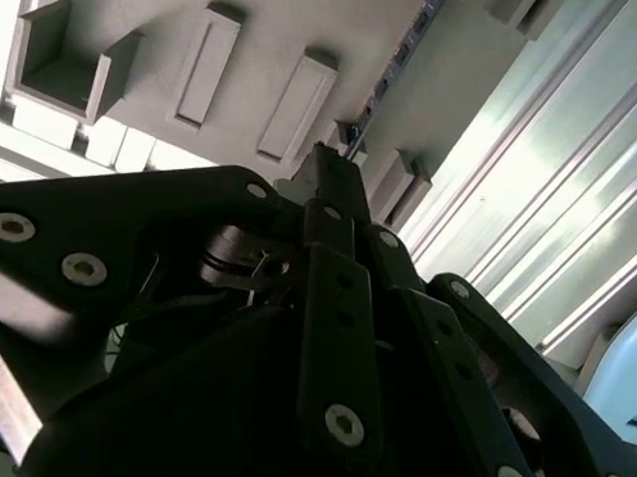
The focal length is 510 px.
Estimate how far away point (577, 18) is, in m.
0.230
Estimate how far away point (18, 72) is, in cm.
20.5
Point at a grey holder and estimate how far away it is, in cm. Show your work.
Location: (81, 89)
Edges: (19, 35), (126, 83)
Size in pixels = sqrt((126 - 19)^2 + (83 - 35)^2) = 117 px
True size: about 4.7 cm
Distance = focal length * true size / size in pixels = 510 * 4.7 / 117 = 20.5 cm
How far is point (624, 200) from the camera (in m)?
0.278
